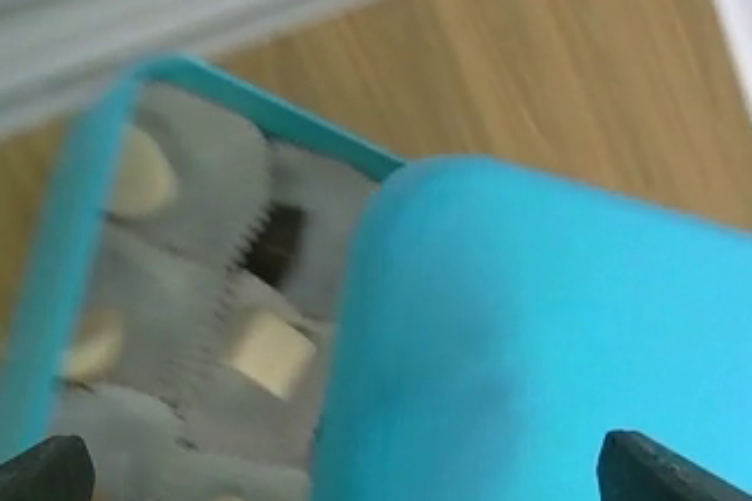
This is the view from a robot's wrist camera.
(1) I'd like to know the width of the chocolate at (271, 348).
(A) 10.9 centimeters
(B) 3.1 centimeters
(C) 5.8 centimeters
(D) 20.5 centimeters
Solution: (B) 3.1 centimeters
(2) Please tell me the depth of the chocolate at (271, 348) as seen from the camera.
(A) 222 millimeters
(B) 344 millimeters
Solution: (B) 344 millimeters
